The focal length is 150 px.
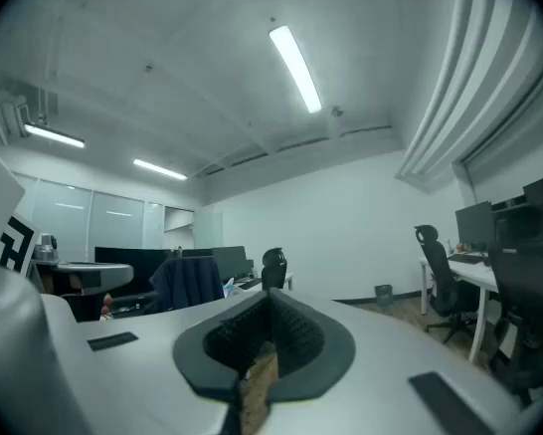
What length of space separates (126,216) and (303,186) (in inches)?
162.14

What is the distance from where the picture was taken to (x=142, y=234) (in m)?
2.929

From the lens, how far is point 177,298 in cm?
52.6

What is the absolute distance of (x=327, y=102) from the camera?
2.245m

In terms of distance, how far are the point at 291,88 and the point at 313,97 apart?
0.761m

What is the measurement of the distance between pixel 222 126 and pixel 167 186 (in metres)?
2.325

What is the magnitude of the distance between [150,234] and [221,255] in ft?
9.128

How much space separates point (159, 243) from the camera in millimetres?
3289

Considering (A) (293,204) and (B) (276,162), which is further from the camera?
(B) (276,162)

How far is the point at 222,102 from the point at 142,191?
2869mm

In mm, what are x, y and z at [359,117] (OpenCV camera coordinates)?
(1872, -2090, 2596)

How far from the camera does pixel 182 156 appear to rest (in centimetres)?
363.6

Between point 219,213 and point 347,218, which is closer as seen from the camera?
point 347,218

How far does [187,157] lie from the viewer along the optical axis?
3.735 m

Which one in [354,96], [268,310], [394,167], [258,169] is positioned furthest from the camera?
[258,169]

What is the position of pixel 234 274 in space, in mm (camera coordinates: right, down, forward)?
(-455, 698, 1769)

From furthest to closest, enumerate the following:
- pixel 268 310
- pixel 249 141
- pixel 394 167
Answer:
pixel 249 141
pixel 394 167
pixel 268 310

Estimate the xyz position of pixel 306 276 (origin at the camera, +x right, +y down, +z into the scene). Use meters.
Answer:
(0.718, 1.193, 2.936)

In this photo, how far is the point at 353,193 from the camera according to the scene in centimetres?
280.7

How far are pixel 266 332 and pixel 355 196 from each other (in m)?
3.204

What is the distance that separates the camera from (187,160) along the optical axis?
152.25 inches

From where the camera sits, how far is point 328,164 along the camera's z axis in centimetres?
314.2

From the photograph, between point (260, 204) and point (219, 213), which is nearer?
point (260, 204)
